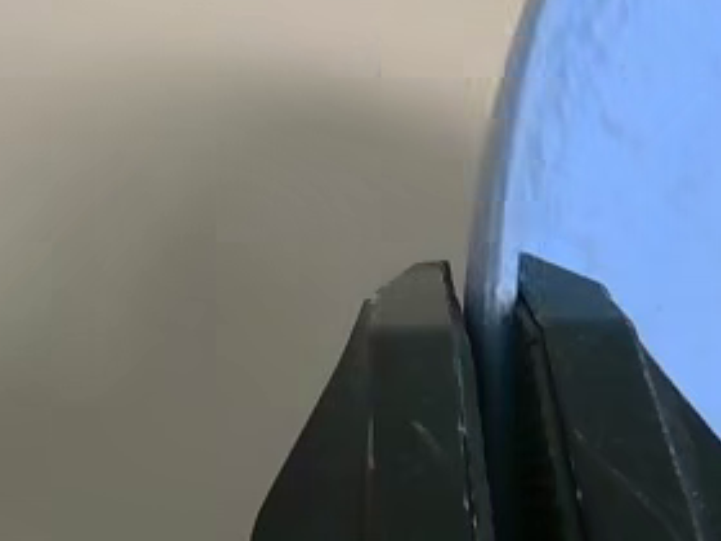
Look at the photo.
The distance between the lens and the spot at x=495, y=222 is 91 mm.
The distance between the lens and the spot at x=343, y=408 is 74 mm.
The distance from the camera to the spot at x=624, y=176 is 122 mm.
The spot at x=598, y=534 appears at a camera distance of 65 mm.
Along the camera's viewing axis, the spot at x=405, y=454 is 69 mm out.
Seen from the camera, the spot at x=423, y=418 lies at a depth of 72 mm.
